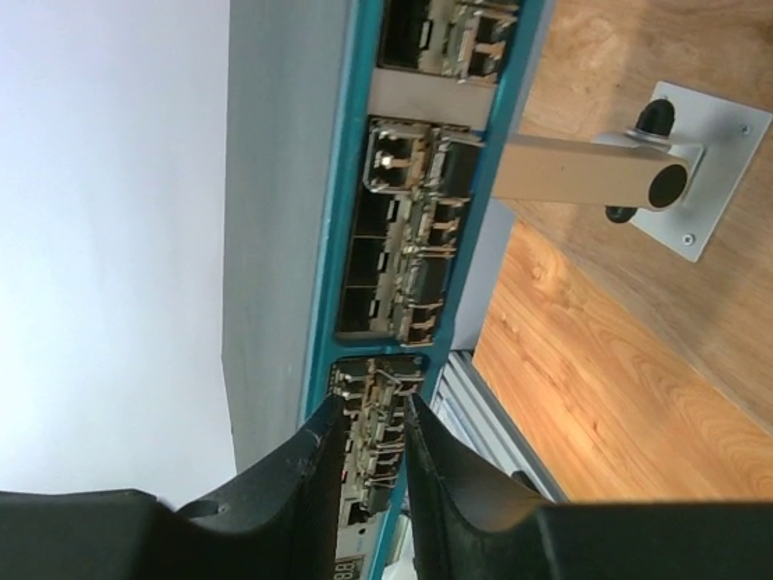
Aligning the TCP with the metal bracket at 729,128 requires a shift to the right.
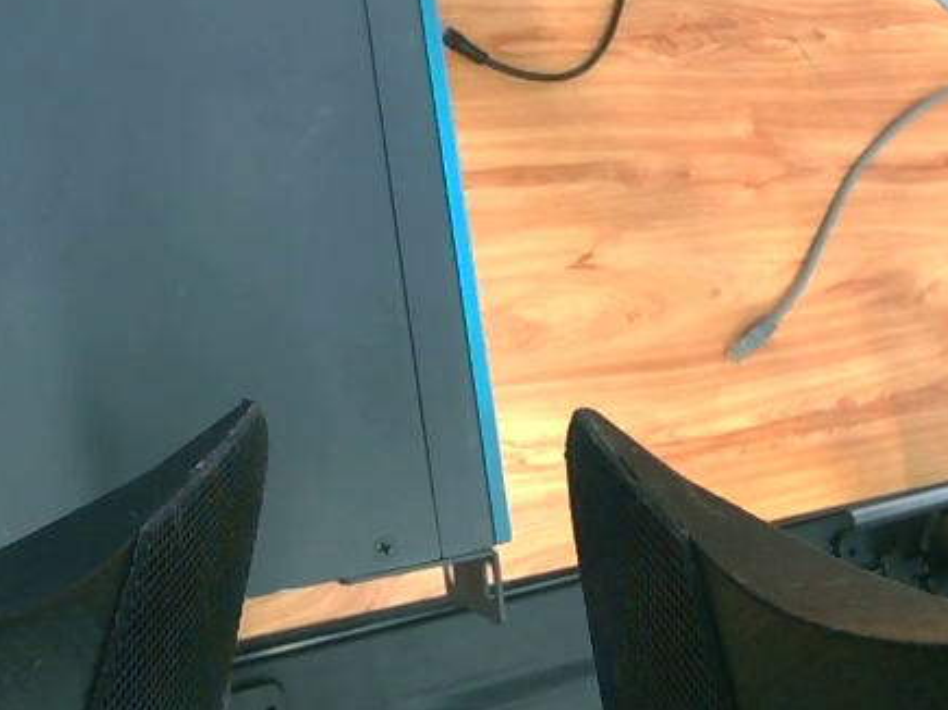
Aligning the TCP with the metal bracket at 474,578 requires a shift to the right.
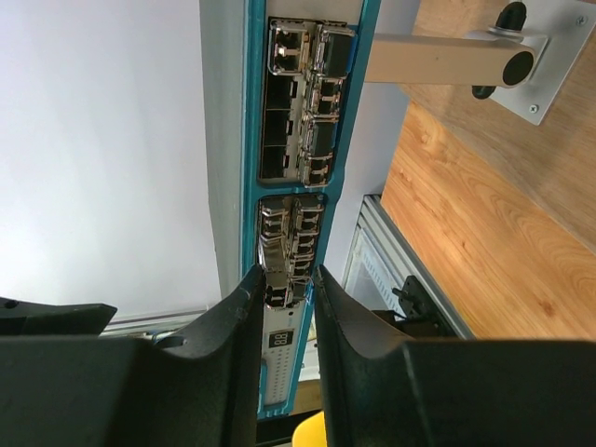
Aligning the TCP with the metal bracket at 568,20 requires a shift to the right.
